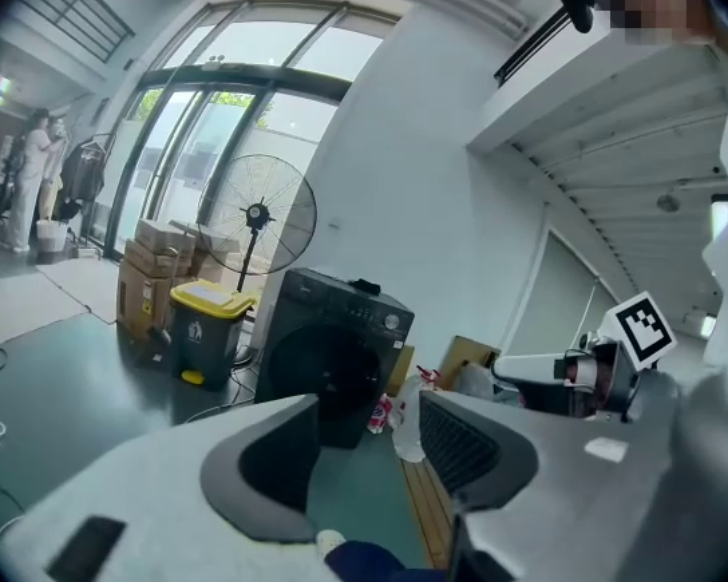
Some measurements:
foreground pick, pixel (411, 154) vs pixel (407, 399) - Pixel (407, 399).
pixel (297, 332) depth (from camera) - 0.83 metres.
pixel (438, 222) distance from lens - 1.62 metres.
